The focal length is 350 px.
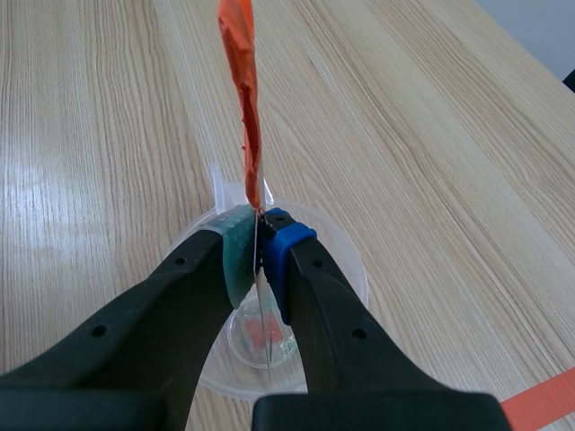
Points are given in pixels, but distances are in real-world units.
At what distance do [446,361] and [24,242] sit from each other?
0.31 m

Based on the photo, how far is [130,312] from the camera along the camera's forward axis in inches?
2.68

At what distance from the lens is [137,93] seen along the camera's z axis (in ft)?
1.10

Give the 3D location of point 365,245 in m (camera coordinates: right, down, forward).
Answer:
(0.055, 0.024, 0.267)

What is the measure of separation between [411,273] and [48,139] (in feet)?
1.05

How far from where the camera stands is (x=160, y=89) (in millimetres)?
341

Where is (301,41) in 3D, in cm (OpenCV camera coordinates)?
(0.9, -19.3, 39.1)

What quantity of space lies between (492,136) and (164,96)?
1.036ft

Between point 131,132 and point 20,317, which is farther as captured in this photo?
point 131,132

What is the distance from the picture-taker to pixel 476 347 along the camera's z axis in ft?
0.76

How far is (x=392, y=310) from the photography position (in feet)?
0.80

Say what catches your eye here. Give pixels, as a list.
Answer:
- orange tag [240,89]

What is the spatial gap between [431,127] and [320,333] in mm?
310

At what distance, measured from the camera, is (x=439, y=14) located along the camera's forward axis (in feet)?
1.43

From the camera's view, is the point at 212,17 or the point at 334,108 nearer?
the point at 334,108

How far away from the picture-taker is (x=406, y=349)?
229mm

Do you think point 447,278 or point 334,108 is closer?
point 447,278

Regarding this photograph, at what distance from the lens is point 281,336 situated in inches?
8.99
